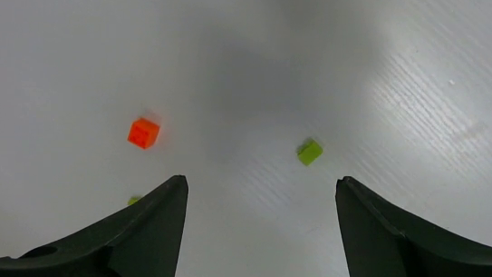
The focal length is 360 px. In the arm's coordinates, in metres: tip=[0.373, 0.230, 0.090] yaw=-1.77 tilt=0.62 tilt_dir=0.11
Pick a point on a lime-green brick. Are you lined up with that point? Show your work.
Lime-green brick: pixel (310, 150)
Spot straight below the gripper: (294, 121)
Offset right in the image ≈ 0.011 m
Offset up in the image ≈ -0.019 m
Image right, in the arm's axes = (cos(yaw), sin(yaw)) = (cos(-1.77), sin(-1.77)) = (-0.198, -0.980)
Image up, in the arm's axes = (-sin(yaw), cos(yaw)) = (0.980, -0.198)
Move = offset right * image right + offset up * image up = 0.011 * (-0.198, -0.980) + (-0.019) * (0.980, -0.198) = (-0.021, -0.007) m
New position = tip + move = (0.373, 0.230) + (-0.021, -0.007) = (0.352, 0.223) m
Length of the move = sqrt((-0.021)^2 + (-0.007)^2) = 0.022 m
Lined up (within 0.02 m)? 0.022 >= 0.02, so no
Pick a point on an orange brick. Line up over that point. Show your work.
Orange brick: pixel (143, 134)
Spot straight below the gripper: (294, 121)
Offset right in the image ≈ -0.110 m
Offset up in the image ≈ -0.012 m
Image right, in the arm's axes = (cos(yaw), sin(yaw)) = (cos(-1.77), sin(-1.77)) = (-0.198, -0.980)
Image up, in the arm's axes = (-sin(yaw), cos(yaw)) = (0.980, -0.198)
Move = offset right * image right + offset up * image up = -0.110 * (-0.198, -0.980) + (-0.012) * (0.980, -0.198) = (0.010, 0.110) m
New position = tip + move = (0.373, 0.230) + (0.010, 0.110) = (0.383, 0.340) m
Length of the move = sqrt(0.010^2 + 0.110^2) = 0.110 m
Lined up already (within 0.02 m)? 0.110 >= 0.02, so no
